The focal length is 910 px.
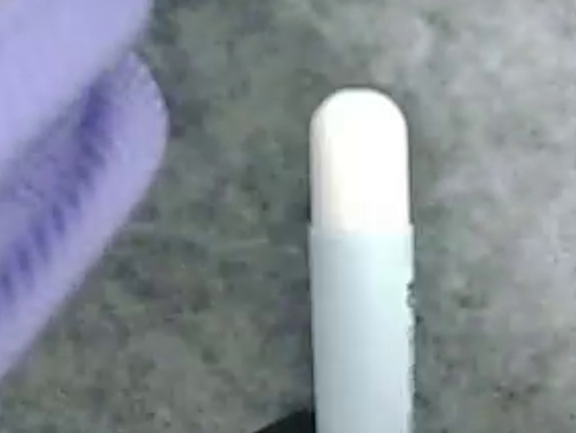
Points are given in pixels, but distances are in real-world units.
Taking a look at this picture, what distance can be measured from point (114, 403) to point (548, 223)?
5.9 centimetres

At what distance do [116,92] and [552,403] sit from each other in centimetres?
6.5

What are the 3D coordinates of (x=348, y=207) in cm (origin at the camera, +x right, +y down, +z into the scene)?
(0.7, -0.1, 10.3)

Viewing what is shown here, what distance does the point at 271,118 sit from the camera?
0.112 metres

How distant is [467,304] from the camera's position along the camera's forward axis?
113 mm

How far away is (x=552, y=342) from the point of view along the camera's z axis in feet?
0.369

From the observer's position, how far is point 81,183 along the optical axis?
100 millimetres

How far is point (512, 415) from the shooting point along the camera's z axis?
11.4 centimetres

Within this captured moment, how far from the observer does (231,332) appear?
4.56 inches

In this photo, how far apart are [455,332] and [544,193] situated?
0.068 feet

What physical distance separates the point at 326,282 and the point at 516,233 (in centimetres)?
2.5

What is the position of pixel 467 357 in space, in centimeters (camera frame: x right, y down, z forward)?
(2.3, 1.8, 11.4)

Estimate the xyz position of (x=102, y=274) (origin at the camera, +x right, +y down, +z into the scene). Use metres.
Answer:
(-0.022, 0.007, 0.116)

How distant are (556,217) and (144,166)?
0.049 meters

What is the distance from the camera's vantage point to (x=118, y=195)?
10.3 cm

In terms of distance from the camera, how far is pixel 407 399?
0.109 meters

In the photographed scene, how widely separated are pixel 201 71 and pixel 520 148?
1.54 inches

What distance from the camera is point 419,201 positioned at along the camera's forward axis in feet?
0.366
